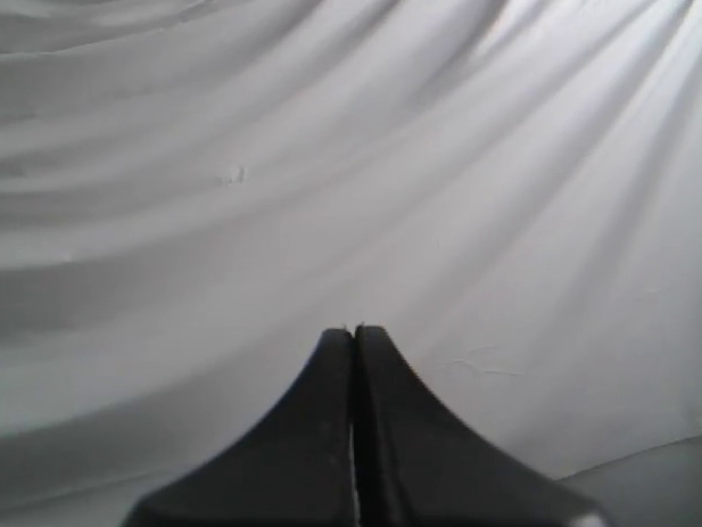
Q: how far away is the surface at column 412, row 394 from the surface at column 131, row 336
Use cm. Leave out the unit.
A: 79.4
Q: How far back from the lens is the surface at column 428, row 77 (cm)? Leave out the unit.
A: 76.3
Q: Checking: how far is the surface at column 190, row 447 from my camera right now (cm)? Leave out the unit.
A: 84.4
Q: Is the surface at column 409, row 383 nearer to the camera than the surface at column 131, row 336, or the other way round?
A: surface at column 409, row 383
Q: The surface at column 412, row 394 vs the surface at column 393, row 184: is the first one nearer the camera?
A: Yes
